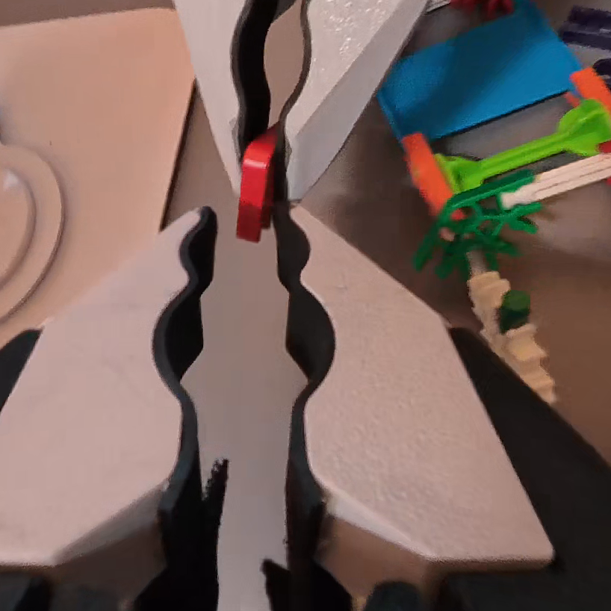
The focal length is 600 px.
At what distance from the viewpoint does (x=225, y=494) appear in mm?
191

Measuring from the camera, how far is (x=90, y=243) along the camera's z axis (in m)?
0.228

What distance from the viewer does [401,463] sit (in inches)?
2.99

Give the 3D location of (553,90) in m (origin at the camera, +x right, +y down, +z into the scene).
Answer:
(0.076, -0.069, 0.197)

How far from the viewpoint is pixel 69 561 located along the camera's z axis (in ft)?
0.204

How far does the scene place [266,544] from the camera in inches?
7.23

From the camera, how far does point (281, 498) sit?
18.7 centimetres

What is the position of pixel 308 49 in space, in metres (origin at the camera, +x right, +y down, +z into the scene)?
(-0.001, -0.055, 0.127)

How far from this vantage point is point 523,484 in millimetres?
75

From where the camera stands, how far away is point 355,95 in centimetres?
13.2

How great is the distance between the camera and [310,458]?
2.95 inches
